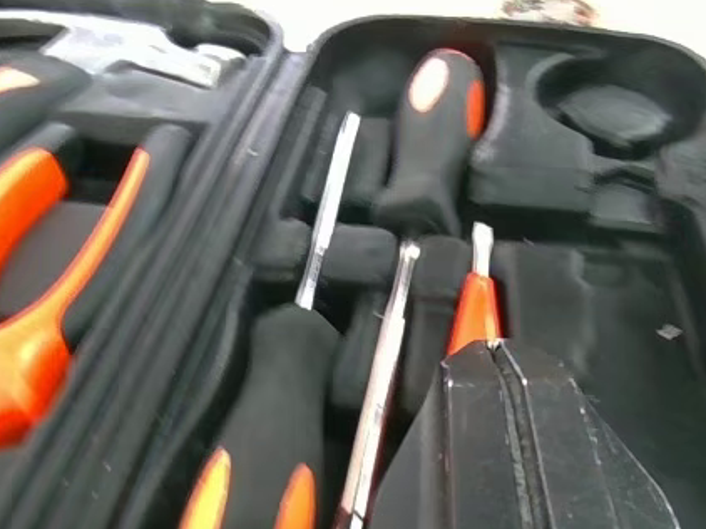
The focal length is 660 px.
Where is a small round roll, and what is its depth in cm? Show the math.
Position in the image: (549, 5)
Opposite edges: (503, 4), (596, 12)
Apparent size = √((596 − 503)² + (12 − 4)²) = 93 px
True size ≈ 4.2 cm
Distance from the camera = focal length × true size / apparent size = 660 × 4.2 / 93 = 29.8 cm
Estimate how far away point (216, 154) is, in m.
0.18
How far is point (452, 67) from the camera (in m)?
0.22
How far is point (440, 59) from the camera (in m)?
0.22
